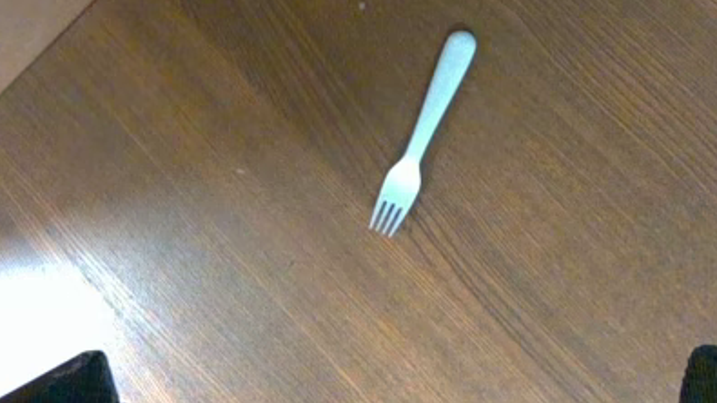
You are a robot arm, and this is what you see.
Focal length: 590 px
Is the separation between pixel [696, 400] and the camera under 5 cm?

Nope.

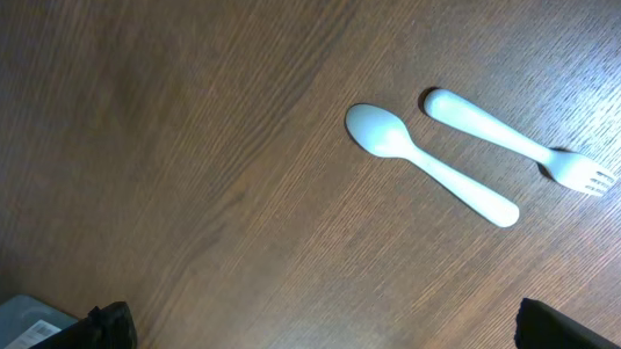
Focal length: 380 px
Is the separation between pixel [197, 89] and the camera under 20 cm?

Nope.

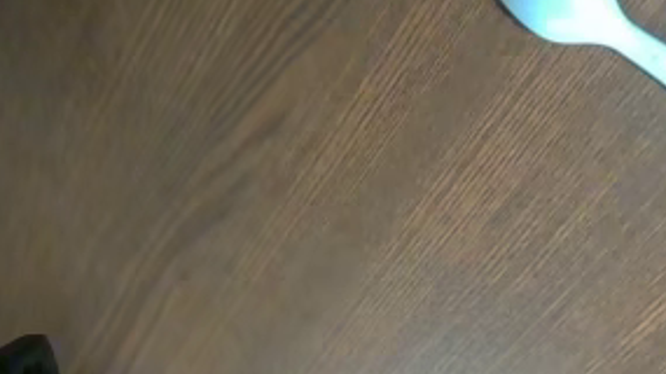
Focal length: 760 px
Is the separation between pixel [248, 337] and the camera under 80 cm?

Yep.

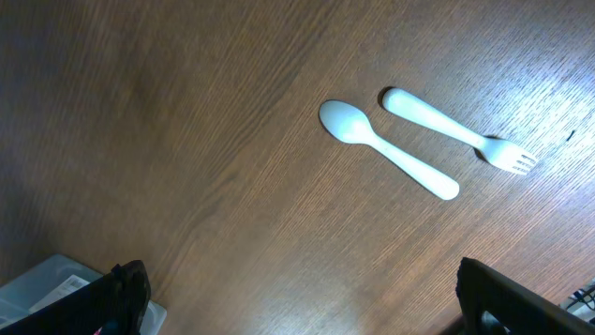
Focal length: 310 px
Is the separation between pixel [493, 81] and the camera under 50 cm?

Yep.

